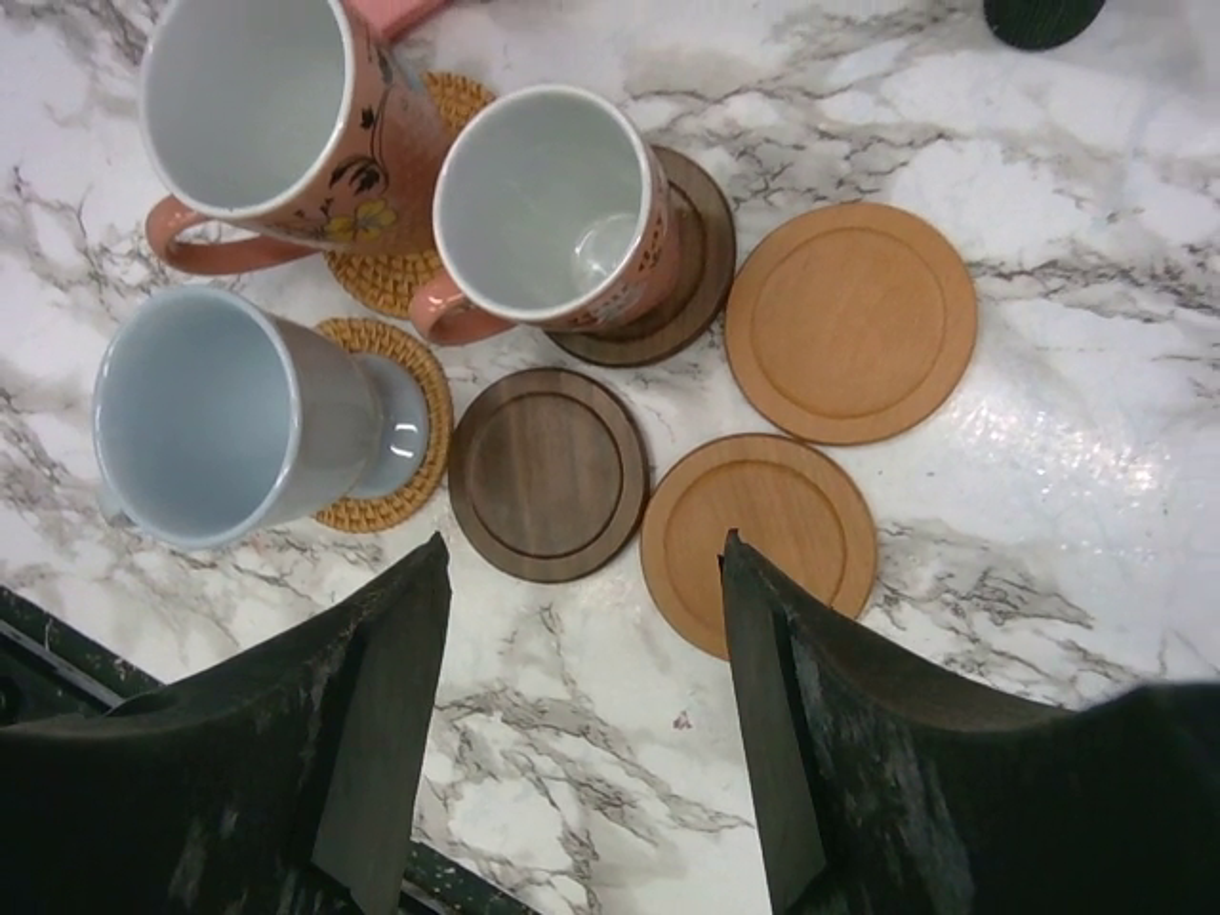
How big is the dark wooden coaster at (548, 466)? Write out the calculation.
Actual span ≈ 8.7 cm
Opposite edges: (501, 382), (594, 568)
Span in pixels = √((594 - 501)² + (568 - 382)²) = 208 px
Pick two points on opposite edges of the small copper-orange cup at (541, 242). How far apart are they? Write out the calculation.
Actual span ≈ 7.0 cm
Opposite edges: (527, 91), (550, 330)
Span in pixels = √((550 - 527)² + (330 - 91)²) = 240 px
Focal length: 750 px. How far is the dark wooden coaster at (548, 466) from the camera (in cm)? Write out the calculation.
Distance = focal length × actual span / span in pixels = 750 × 8.7 / 208 = 31.4 cm
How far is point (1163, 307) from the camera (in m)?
0.253
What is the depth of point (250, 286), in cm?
36.3
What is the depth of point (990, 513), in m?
0.270
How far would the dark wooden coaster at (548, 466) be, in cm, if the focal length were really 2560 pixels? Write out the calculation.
Distance = focal length × actual span / span in pixels = 2560 × 8.7 / 208 = 107.1 cm
